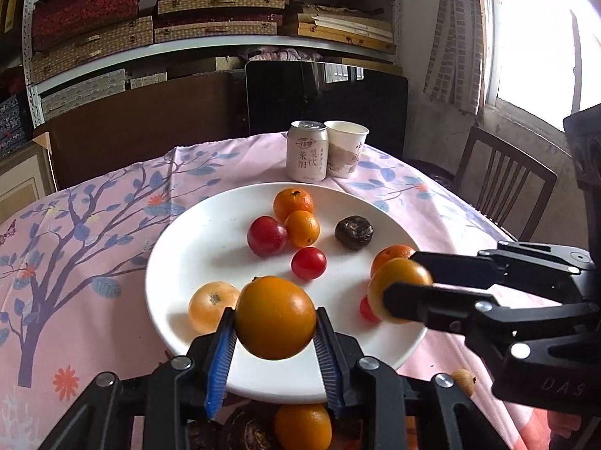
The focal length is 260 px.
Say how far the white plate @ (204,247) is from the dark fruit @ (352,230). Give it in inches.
about 6.1 in
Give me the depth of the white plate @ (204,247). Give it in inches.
about 10.1 in
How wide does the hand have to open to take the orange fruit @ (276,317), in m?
about 0.035 m
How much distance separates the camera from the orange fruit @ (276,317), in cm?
about 10.1 cm
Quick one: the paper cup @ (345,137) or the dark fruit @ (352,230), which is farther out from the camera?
the paper cup
